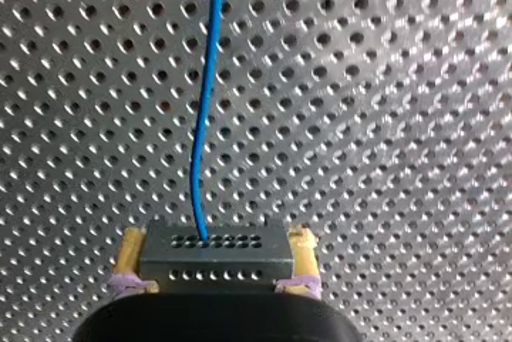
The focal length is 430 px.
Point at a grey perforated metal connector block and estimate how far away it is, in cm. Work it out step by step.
Position in the image: (233, 262)
Edge pixels: (141, 255), (292, 255)
Apparent size = 292 - 141 = 151 px
True size: about 3.9 cm
Distance from the camera = focal length * true size / apparent size = 430 * 3.9 / 151 = 11.1 cm
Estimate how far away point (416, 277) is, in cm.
34.8
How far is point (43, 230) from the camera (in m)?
0.34
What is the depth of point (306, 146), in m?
0.29
